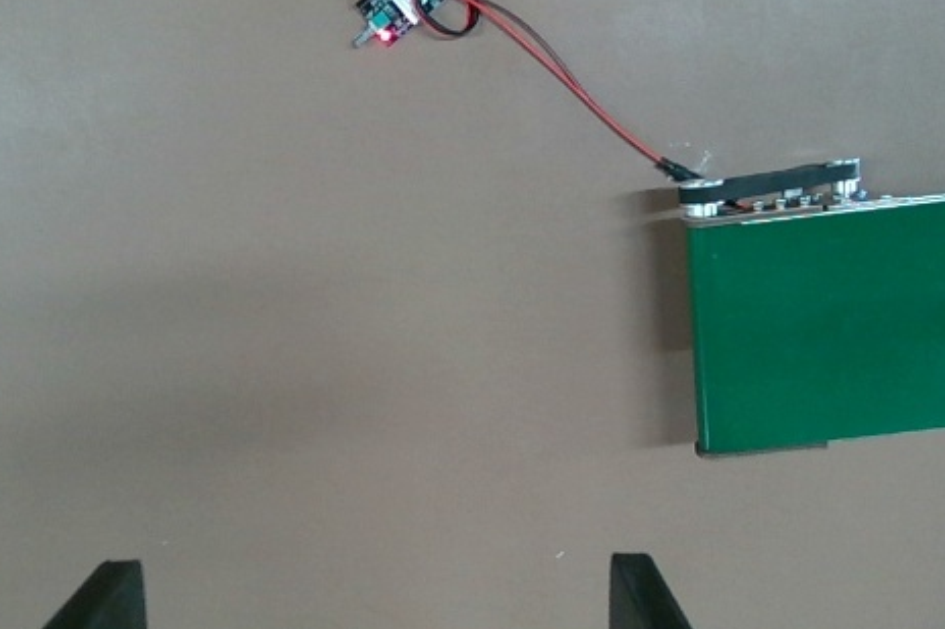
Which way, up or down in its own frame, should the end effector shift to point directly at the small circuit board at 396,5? up
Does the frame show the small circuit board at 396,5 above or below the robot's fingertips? above
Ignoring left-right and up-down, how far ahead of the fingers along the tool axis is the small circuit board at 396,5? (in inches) 14.4 inches
